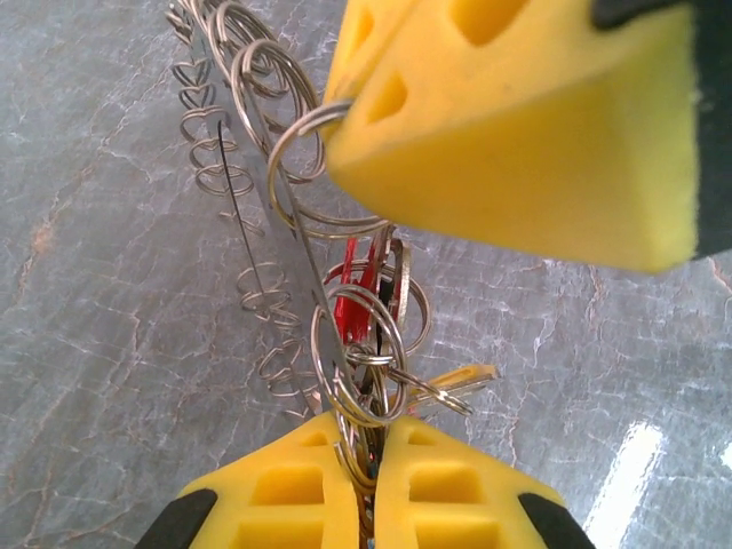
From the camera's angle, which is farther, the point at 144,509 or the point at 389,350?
the point at 144,509

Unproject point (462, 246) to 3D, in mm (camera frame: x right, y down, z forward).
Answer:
(51, -15, 227)

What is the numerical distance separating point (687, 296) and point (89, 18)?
0.409 metres

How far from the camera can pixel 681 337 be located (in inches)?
8.01

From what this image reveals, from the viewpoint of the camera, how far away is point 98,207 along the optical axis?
0.240m

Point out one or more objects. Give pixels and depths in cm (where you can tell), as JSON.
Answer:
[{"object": "keyring", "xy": [279, 203]}, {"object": "red tag", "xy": [355, 307], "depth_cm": 9.4}, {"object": "yellow tag", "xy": [467, 378]}]

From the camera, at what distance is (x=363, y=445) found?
7.9cm

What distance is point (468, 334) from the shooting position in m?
0.206

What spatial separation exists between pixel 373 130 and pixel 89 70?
32.3cm

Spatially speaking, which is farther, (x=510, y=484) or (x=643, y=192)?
(x=510, y=484)

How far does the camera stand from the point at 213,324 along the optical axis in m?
0.209

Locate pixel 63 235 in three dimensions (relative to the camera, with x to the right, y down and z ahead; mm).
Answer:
(-155, -21, 232)

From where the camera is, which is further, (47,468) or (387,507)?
(47,468)

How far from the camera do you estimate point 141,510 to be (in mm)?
174

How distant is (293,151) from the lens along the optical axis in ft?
0.841

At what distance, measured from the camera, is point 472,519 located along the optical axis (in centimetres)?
5.8

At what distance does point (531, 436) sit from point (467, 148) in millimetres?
177

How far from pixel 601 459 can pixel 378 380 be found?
0.469ft
